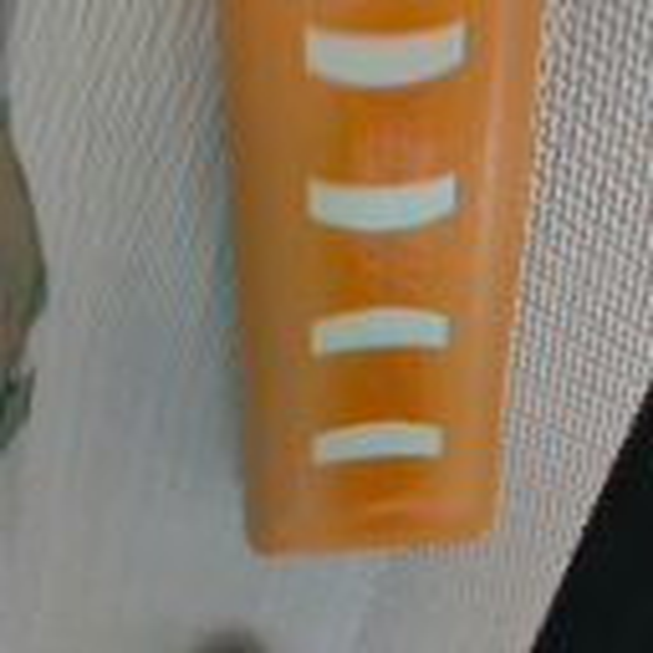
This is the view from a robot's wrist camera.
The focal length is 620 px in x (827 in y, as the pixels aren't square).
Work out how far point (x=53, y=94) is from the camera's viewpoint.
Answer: approximately 11.7 centimeters
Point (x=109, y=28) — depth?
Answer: approximately 11.3 centimeters
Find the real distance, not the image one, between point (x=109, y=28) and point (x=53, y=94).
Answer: approximately 1.5 centimeters
